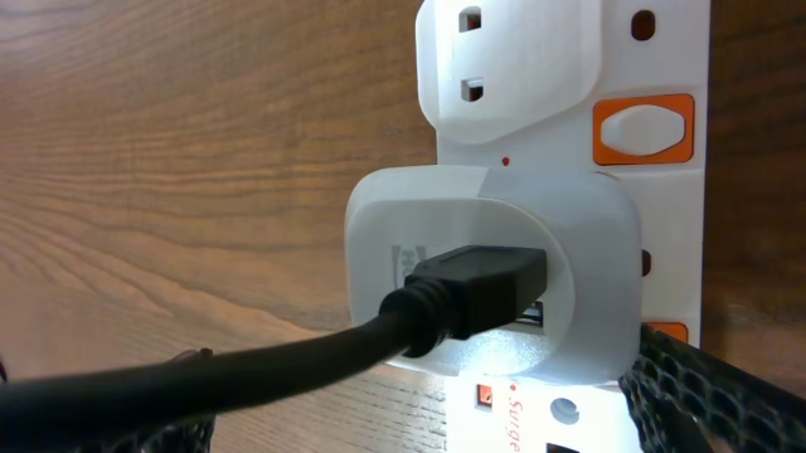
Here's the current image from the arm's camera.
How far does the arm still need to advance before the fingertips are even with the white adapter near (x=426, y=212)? That'd be 0.3 in.
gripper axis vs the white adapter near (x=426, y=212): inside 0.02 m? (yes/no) No
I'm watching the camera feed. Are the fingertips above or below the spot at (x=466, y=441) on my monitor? The fingertips appear above the spot at (x=466, y=441) in the picture.
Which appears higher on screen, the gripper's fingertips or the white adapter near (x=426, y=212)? The white adapter near (x=426, y=212) is higher in the image.
